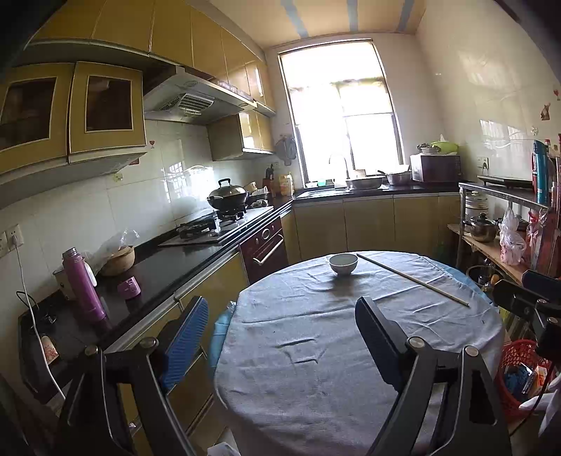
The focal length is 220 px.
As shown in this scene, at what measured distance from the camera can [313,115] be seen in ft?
6.763

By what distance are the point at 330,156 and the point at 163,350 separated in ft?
7.831

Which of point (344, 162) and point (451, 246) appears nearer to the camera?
point (451, 246)

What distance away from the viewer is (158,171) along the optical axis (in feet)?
3.761

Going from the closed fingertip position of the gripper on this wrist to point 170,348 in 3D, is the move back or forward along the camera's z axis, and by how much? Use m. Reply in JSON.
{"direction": "back", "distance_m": 0.059}

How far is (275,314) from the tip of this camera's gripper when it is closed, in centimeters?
54.6

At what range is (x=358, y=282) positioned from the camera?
2.369 feet

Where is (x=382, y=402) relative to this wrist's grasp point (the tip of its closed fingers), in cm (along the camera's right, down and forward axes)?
(19.2, 26.7, 15.4)

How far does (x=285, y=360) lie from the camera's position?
451 mm

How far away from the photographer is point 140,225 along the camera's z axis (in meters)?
1.029

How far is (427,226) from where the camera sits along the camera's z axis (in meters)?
1.493

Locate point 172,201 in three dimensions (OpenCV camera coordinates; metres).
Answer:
(-0.707, -0.260, 1.279)

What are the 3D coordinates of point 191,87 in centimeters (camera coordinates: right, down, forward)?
(-45.3, -78.5, 82.3)

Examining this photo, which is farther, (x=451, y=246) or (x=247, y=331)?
(x=451, y=246)

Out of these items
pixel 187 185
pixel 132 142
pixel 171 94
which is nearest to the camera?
pixel 132 142

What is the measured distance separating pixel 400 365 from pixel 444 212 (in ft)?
6.249

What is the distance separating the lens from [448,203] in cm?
136.9

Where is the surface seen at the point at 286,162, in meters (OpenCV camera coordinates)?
(0.069, -0.862, 2.251)

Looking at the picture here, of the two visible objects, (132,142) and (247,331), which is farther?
(132,142)

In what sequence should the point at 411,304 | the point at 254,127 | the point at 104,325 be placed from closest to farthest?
the point at 104,325, the point at 411,304, the point at 254,127

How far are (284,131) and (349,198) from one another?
1.099 meters

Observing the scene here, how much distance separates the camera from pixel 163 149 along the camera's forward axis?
1.170 meters

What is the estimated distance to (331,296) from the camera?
67.3 centimetres

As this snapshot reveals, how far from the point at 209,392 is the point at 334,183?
2117mm

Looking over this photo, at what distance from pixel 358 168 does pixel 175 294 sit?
2159mm

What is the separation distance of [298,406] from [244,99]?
1.598m

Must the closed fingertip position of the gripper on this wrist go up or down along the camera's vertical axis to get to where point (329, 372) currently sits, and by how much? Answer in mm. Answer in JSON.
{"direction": "down", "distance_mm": 248}
